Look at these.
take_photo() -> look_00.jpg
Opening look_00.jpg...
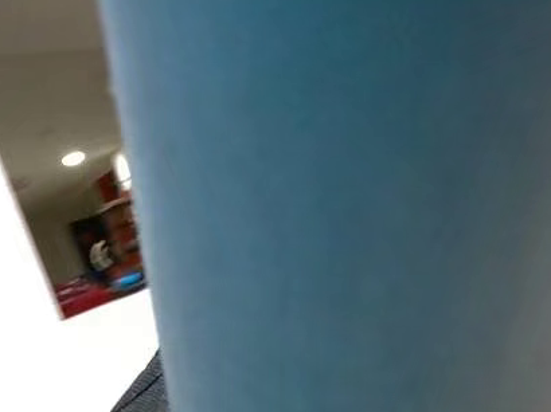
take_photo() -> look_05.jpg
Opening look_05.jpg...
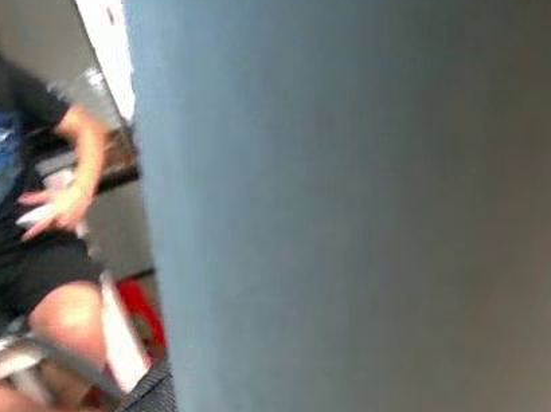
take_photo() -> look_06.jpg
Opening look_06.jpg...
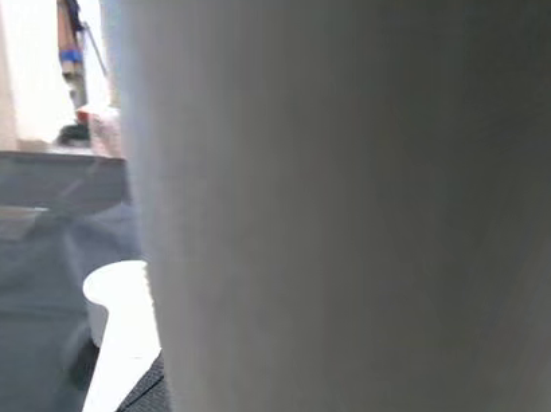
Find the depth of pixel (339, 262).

Approximately 4.3 cm

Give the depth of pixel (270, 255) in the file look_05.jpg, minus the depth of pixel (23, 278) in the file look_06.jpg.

-34.1 cm

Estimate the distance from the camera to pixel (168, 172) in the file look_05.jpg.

Approximately 5.1 cm

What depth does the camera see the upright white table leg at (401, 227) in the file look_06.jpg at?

Approximately 4.1 cm

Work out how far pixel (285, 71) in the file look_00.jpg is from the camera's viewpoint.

Approximately 4.2 cm

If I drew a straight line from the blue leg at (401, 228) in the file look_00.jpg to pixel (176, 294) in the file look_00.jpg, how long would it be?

Approximately 2.4 cm

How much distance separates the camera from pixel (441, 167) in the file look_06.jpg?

Approximately 3.9 cm

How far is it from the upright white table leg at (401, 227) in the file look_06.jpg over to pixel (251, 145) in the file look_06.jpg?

Approximately 1.3 cm

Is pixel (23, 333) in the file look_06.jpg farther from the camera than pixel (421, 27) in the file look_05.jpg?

Yes

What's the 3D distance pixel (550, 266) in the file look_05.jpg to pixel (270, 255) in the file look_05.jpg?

Approximately 2.3 cm

